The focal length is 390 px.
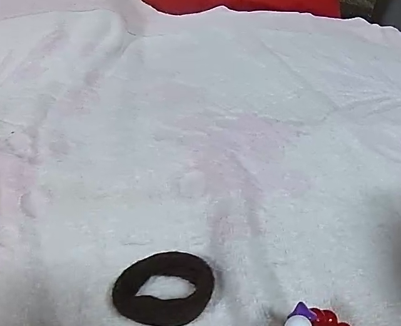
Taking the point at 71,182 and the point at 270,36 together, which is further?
the point at 270,36

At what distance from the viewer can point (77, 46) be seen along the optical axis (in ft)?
1.401

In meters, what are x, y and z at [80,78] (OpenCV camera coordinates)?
(-0.121, -0.088, 0.366)

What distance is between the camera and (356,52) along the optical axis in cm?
45.9

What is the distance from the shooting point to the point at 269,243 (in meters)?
0.194

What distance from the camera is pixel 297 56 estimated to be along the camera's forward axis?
41.9 cm

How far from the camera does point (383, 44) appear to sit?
1.744 ft

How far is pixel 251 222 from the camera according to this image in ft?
0.673

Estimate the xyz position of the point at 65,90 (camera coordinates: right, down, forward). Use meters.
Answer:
(-0.129, -0.074, 0.346)

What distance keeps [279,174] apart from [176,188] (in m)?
0.063

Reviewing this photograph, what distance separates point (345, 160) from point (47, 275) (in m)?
0.199

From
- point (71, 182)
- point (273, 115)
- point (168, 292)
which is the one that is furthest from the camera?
point (273, 115)

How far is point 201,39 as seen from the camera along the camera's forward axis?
0.463 meters

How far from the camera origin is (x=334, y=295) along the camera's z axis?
168 mm

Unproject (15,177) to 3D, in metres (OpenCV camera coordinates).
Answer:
(-0.127, 0.001, 0.241)

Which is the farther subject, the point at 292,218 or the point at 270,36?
the point at 270,36

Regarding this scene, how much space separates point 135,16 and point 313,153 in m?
0.369

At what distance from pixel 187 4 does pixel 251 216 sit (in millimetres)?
579

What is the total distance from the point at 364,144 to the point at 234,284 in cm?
15.4

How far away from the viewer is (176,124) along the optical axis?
28.2 cm

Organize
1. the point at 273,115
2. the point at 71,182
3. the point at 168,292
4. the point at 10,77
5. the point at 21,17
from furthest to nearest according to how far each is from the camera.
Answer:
the point at 21,17
the point at 10,77
the point at 273,115
the point at 71,182
the point at 168,292

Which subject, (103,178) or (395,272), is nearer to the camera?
(395,272)

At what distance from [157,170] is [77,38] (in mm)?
282
